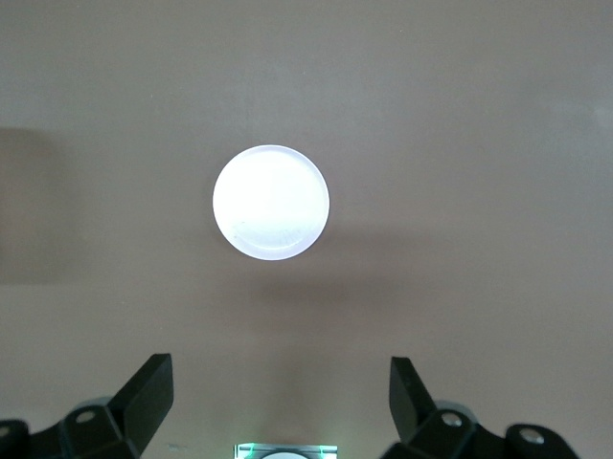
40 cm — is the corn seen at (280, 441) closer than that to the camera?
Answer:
I don't see the corn anywhere in the frame.
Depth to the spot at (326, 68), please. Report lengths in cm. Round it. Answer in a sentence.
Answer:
In this image, the depth of the spot at (326, 68) is roughly 57 cm.
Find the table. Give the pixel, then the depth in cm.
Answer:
(278, 373), 67 cm
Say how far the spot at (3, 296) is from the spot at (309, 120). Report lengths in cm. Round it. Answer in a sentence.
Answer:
The segment joining the spot at (3, 296) and the spot at (309, 120) has a length of 61 cm.
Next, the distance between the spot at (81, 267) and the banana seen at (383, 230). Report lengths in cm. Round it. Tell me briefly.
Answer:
This photo doesn't show any banana.
